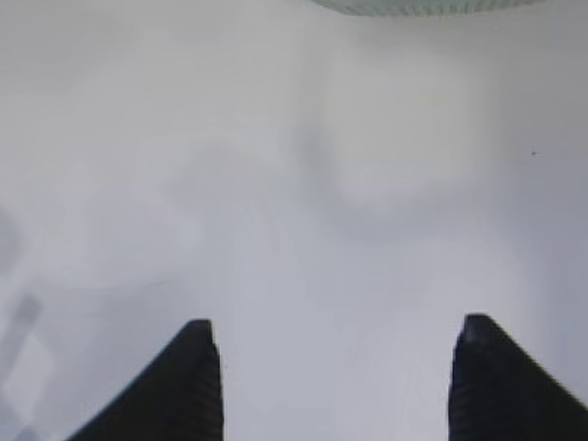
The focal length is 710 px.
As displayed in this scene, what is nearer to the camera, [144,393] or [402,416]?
[144,393]

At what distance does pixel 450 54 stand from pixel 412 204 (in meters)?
0.078

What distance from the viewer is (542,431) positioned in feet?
0.268

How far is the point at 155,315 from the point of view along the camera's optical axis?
15.75 inches

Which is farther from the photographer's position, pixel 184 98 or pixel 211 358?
pixel 184 98

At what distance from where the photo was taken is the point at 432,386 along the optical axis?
0.365m

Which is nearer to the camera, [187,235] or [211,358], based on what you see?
[211,358]

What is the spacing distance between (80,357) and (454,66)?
258mm

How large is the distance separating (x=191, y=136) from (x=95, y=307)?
0.362ft

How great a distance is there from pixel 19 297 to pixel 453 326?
0.243 meters

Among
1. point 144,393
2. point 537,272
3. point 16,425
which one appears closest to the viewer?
point 144,393

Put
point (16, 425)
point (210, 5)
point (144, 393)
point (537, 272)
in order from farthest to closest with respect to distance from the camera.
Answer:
point (16, 425), point (210, 5), point (537, 272), point (144, 393)

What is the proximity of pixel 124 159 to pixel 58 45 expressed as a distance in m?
0.074

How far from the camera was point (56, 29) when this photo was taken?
0.404 meters

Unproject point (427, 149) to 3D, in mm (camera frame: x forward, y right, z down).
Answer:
(359, 68, -36)

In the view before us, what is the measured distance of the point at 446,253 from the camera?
359 millimetres

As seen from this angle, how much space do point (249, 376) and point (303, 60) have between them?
0.559 ft

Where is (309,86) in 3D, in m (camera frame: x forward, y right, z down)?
(0.372, 0.008, -0.070)

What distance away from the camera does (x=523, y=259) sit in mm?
350

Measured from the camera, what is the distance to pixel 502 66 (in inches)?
13.66

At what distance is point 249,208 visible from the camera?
383mm

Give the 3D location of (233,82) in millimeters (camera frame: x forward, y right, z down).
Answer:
(381, -32, -74)

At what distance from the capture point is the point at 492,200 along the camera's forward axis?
1.156ft
